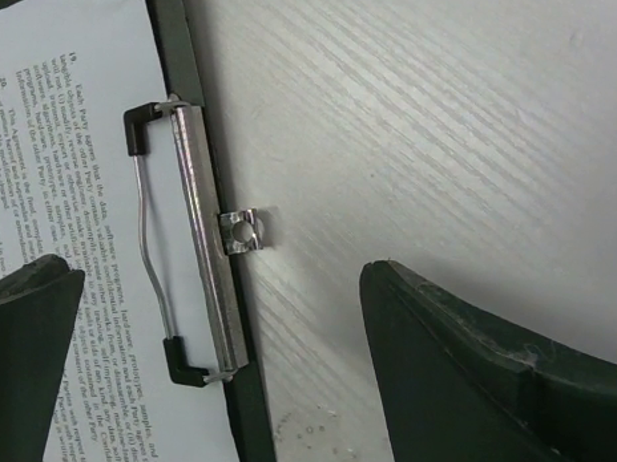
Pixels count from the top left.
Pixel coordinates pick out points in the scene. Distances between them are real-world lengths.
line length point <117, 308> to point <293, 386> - 7.4 centimetres
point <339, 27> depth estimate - 17.5 centimetres
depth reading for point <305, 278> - 18.5 centimetres
